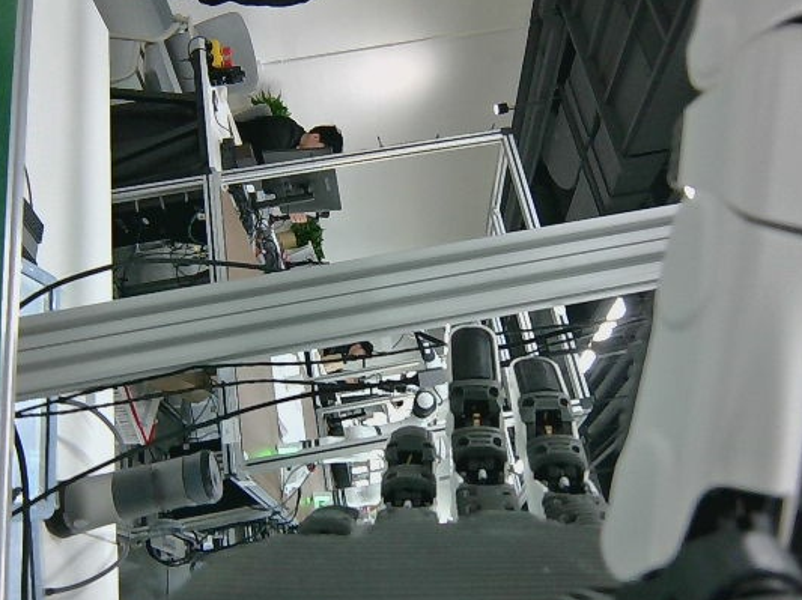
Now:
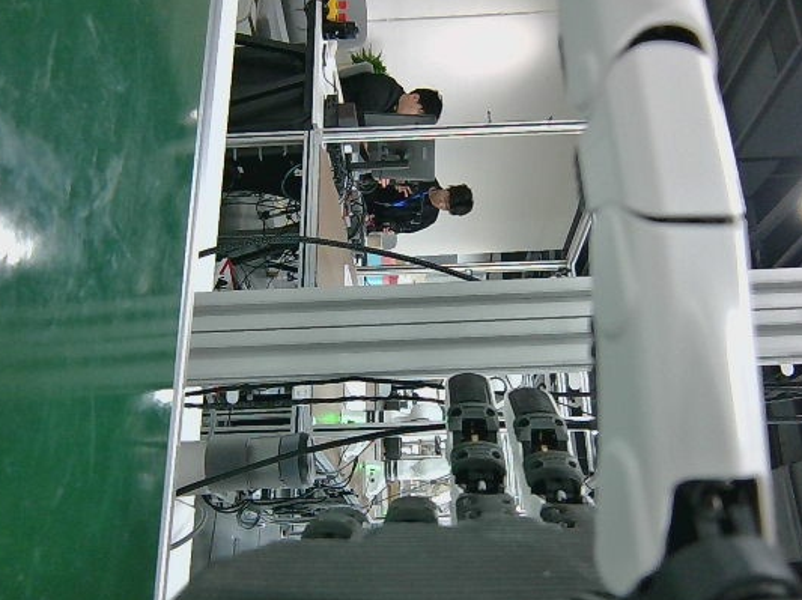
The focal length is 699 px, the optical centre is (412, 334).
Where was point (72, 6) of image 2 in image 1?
out of view
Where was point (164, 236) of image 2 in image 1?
out of view
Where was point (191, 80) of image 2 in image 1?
out of view
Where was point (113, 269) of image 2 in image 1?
out of view
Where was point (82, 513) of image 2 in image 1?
out of view
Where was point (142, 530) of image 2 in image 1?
out of view
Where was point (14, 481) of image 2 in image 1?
out of view
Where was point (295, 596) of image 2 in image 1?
on the gripper
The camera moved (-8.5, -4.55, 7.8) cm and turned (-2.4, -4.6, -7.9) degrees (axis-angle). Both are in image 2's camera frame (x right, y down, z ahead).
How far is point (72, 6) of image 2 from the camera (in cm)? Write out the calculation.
Same point in image 1: out of view, so can't triangulate
Depth: about 23.8 cm
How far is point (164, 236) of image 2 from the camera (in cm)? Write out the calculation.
Same point in image 1: out of view, so can't triangulate
Depth: about 31.8 cm
